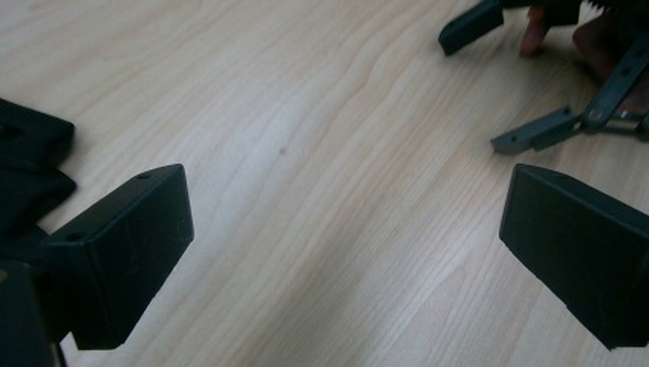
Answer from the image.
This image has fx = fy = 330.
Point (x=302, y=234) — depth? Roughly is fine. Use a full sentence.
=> Looking through the camera, point (x=302, y=234) is about 7 inches away.
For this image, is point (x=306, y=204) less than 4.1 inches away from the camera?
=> no
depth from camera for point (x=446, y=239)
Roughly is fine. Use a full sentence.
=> The depth of point (x=446, y=239) is 7 inches.
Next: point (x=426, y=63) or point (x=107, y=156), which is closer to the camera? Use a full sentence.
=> Depth-wise, of point (x=426, y=63) and point (x=107, y=156), the nearer is point (x=107, y=156).
